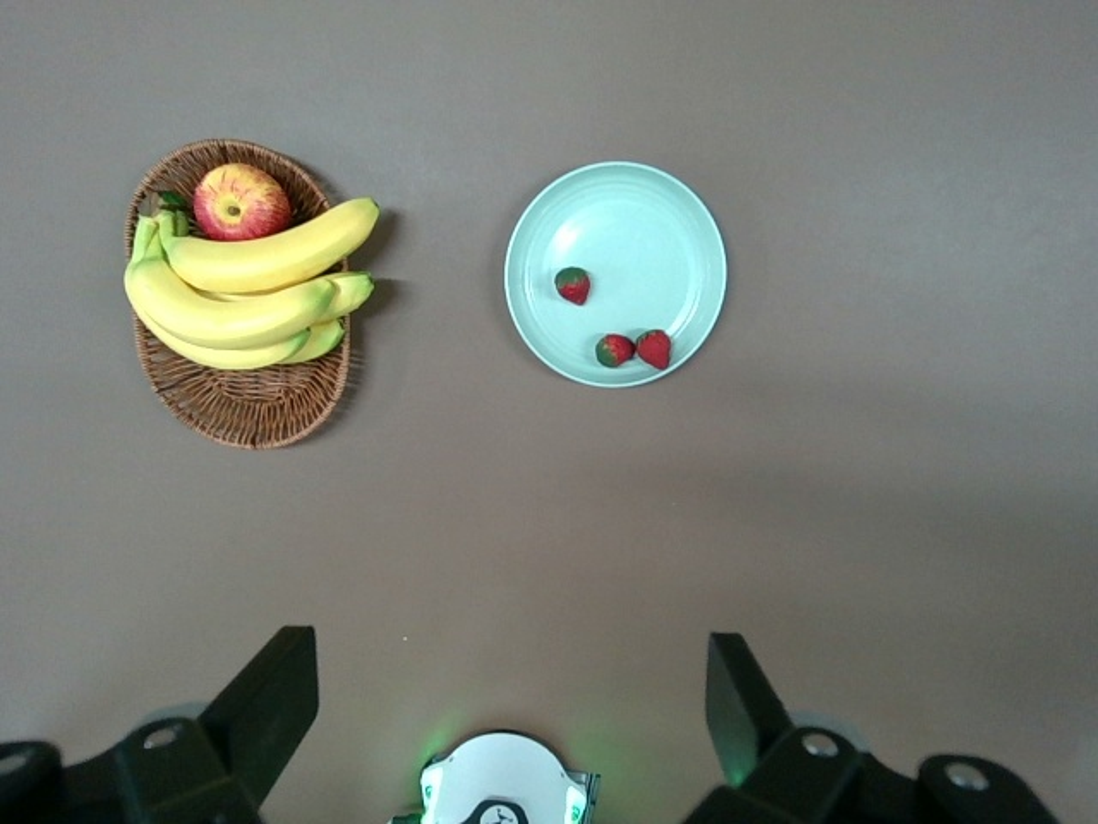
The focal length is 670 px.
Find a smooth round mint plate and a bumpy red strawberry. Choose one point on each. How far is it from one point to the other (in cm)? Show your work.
Smooth round mint plate: pixel (623, 222), depth ≈ 60.3 cm
Bumpy red strawberry: pixel (654, 344), depth ≈ 60.3 cm
Gap across the image ≈ 11.4 cm
Depth gap = 60.3 - 60.3 = 0.0 cm
Straight-line distance = sqrt(gap across the image^2 + depth gap^2) = sqrt(11.4^2 + 0.0^2) = 11.4 cm
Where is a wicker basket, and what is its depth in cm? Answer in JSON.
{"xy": [268, 407], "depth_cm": 65.4}
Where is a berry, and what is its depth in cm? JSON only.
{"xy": [615, 351], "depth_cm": 60.6}
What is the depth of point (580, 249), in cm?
61.0
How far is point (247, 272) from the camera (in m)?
0.541
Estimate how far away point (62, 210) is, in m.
0.624
